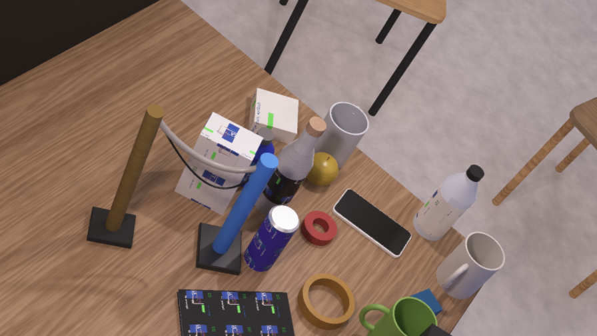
Operator: Quick one: depth of the phone located at <372, 223>?
a) 1.57 metres
b) 2.23 metres
Robot: a
Operator: Tell me: the box located at <223, 150> or the spot at <398, 243>, which is nearer the camera?
a) the spot at <398, 243>
b) the box located at <223, 150>
Robot: b
Operator: How far is the spot at <153, 133> from where the picture was taken?
a) 1.16 metres
b) 0.59 metres
c) 0.83 metres
d) 0.42 metres
Robot: a
Operator: Find the distance between the mug located at <406, 318> and the camera.
a) 1.42 metres
b) 0.19 metres
c) 0.73 metres
d) 0.38 metres
Robot: a
